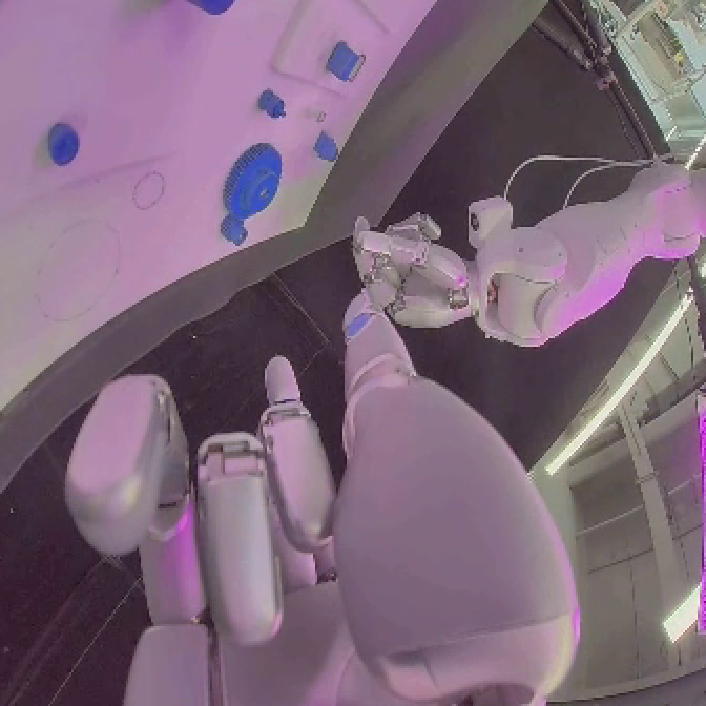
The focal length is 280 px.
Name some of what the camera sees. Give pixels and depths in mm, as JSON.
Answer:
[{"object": "blue gear", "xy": [253, 177], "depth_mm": 223}]

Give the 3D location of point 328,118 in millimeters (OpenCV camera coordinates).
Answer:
(-27, -202, 271)

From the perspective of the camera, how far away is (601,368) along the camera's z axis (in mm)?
952

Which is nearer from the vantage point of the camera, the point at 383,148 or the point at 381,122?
the point at 381,122

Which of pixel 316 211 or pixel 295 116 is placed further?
pixel 316 211

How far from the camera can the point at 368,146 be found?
0.395 metres

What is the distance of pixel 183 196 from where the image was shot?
7.30 inches

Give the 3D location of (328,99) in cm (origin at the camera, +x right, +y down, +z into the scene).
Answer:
(-2.5, -20.3, 24.6)

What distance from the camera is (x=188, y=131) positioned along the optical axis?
0.150 m

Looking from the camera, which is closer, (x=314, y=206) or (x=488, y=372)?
(x=314, y=206)

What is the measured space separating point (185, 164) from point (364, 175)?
35.8 cm

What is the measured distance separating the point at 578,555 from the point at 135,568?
10.090ft

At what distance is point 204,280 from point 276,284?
0.658 metres

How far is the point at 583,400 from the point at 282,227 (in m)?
1.283

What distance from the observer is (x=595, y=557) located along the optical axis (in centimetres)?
173.4

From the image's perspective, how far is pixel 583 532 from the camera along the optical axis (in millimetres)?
1829

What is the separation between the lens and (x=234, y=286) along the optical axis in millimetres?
360

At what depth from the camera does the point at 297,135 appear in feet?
0.830
